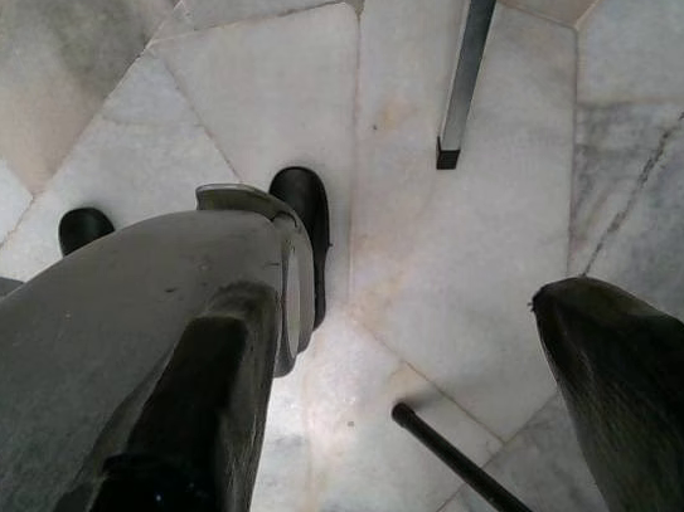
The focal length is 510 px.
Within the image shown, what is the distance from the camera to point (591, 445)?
8.5 cm

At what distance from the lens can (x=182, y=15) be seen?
0.570m

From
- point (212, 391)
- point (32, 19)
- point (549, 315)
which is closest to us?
point (212, 391)

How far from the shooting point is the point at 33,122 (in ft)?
1.970

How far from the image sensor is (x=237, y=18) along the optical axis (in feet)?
1.864

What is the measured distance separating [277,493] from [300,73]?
529mm

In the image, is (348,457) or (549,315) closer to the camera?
(549,315)

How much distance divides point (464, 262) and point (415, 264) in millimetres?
58

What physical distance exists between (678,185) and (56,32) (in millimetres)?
738

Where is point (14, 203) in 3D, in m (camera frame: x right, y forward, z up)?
(-0.400, 0.619, 0.065)

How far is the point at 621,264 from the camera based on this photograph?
2.016 ft

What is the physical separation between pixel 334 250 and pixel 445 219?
0.136 metres

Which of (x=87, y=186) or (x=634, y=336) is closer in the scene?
(x=634, y=336)

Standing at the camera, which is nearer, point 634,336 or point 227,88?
point 634,336

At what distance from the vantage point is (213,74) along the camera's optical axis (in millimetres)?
582

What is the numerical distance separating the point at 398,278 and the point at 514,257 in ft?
0.456

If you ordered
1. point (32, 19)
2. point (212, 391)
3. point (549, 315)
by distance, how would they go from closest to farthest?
point (212, 391) < point (549, 315) < point (32, 19)

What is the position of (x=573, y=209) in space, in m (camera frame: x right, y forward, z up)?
(0.271, 0.603, 0.054)

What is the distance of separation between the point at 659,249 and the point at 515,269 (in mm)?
170

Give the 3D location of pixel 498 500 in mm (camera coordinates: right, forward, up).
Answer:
(148, 493, -232)

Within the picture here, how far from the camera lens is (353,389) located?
25.45 inches

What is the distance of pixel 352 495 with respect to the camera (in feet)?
2.205

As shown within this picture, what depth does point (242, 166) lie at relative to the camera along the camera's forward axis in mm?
601
